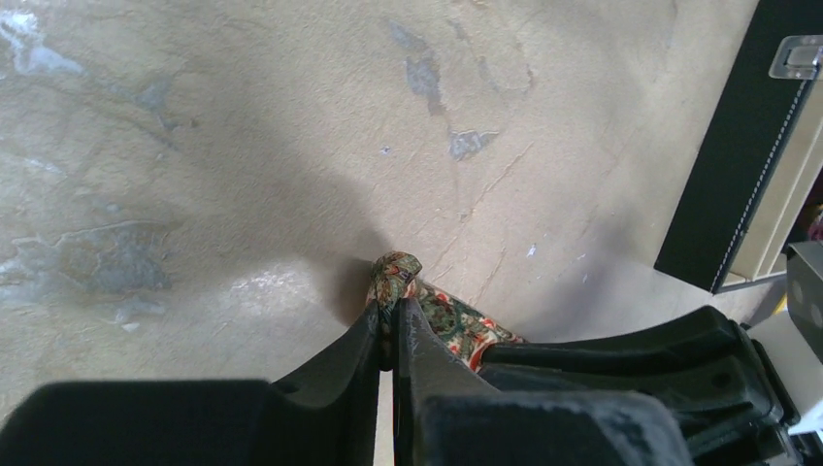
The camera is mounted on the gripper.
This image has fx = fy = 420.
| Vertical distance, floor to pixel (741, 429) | 11.6 cm. |
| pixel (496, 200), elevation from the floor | 0.0 cm. |
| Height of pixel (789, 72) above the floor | 3.4 cm. |
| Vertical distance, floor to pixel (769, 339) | 10.4 cm. |
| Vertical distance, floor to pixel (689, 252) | 2.1 cm. |
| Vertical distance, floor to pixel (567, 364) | 4.2 cm. |
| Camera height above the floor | 14.2 cm. |
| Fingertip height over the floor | 3.5 cm. |
